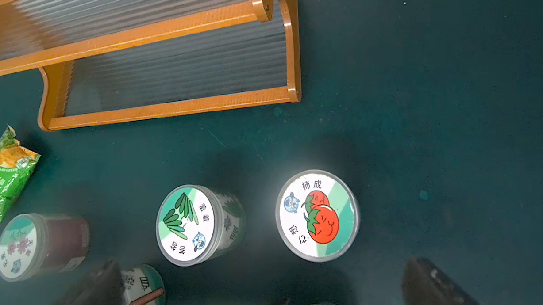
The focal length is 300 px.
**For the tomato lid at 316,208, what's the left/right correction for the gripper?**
0.06 m to the right

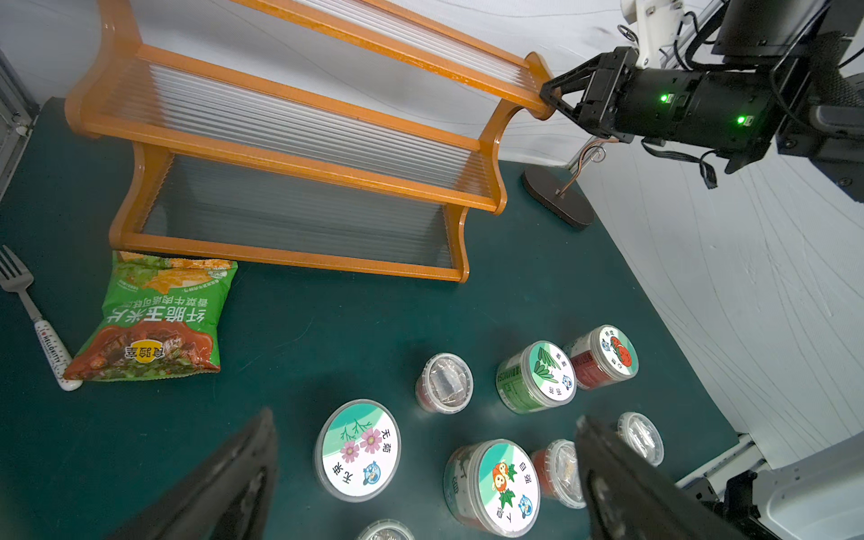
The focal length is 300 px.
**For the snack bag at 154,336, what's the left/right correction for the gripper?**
0.29 m to the left

